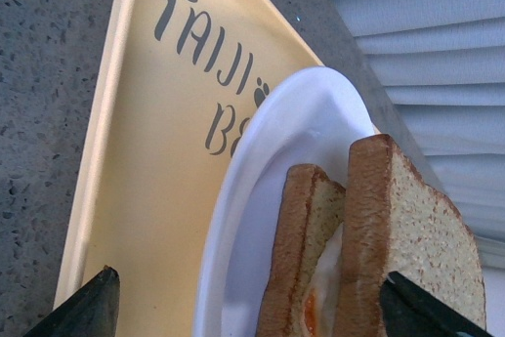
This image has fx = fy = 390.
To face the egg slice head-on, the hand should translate 4.0 cm right and 5.7 cm down.
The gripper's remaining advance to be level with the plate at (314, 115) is 9.4 cm.
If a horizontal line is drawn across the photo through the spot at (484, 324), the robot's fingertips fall above it.
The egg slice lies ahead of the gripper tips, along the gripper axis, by 5.3 cm.
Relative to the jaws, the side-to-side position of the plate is 3.7 cm right.
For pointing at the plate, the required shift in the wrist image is up.
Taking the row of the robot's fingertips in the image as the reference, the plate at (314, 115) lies above it.
